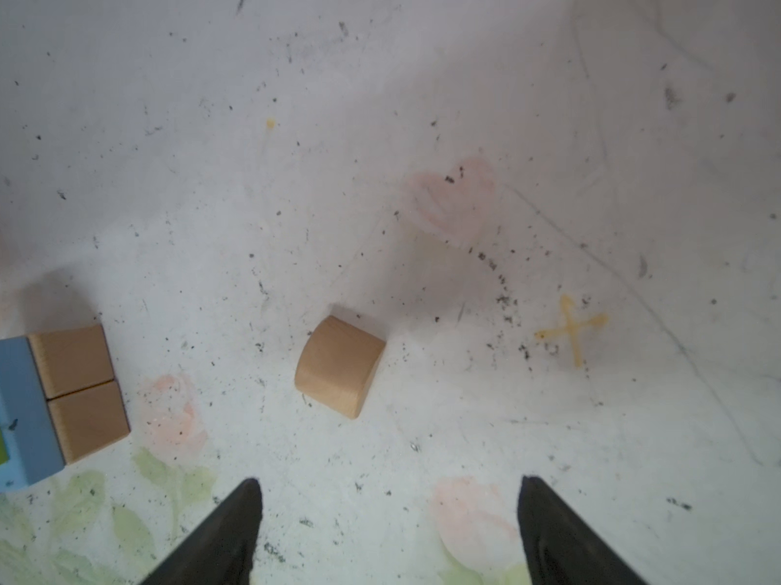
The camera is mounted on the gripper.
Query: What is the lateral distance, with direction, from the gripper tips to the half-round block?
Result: Left: 1.9cm
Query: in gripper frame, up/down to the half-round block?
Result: Up: 0.9cm
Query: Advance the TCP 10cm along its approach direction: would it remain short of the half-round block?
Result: Nope
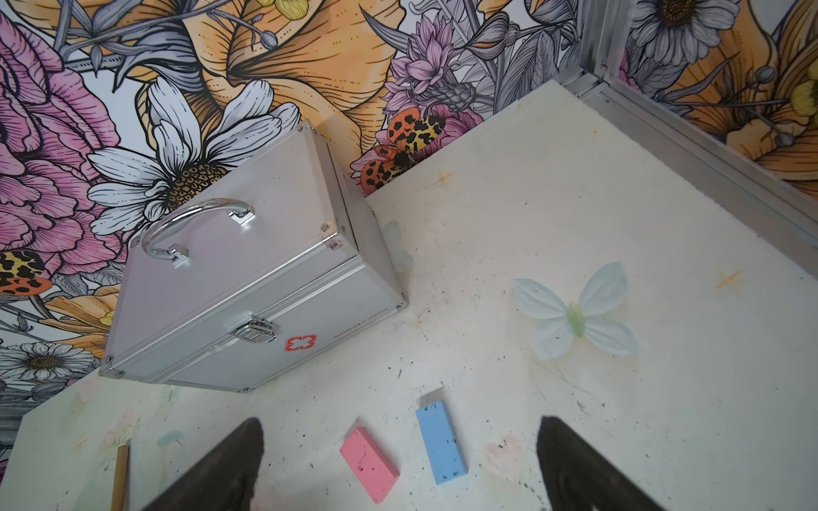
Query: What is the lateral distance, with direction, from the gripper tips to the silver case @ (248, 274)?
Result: Left: 12.2cm
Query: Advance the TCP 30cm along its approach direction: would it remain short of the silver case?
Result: Nope
